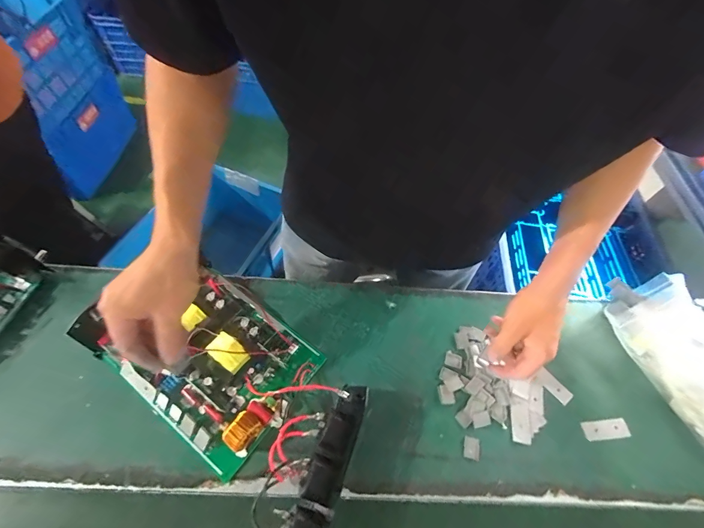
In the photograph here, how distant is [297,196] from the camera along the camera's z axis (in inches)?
21.15

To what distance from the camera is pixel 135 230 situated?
111.3 centimetres

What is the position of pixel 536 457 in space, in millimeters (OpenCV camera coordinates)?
(237, 249, 429)

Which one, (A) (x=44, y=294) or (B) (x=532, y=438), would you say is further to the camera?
(A) (x=44, y=294)

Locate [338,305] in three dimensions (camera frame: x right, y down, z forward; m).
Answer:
(-0.022, 0.066, 0.534)

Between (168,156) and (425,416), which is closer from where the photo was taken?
(168,156)

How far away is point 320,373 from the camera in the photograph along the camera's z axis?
46.6cm

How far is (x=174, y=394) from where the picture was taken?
0.417 meters

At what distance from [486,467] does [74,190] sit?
184.7 cm

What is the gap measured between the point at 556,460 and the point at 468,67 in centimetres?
52.0

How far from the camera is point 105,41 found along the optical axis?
167.9cm

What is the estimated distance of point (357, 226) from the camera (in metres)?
0.566

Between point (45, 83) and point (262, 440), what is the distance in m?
1.649

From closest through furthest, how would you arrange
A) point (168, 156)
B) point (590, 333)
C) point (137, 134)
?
point (168, 156) → point (590, 333) → point (137, 134)

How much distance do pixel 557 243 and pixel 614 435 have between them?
0.921ft

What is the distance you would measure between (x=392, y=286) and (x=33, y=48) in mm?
1582

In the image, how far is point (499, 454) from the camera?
0.426m

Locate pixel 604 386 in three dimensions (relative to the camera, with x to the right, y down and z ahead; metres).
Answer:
(0.368, 0.179, 0.486)

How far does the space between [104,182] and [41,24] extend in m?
0.641

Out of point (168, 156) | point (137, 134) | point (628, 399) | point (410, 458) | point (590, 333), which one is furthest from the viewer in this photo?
point (137, 134)

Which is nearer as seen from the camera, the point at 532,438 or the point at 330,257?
the point at 532,438

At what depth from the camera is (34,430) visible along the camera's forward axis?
0.404m

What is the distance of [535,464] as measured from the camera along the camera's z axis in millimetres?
425
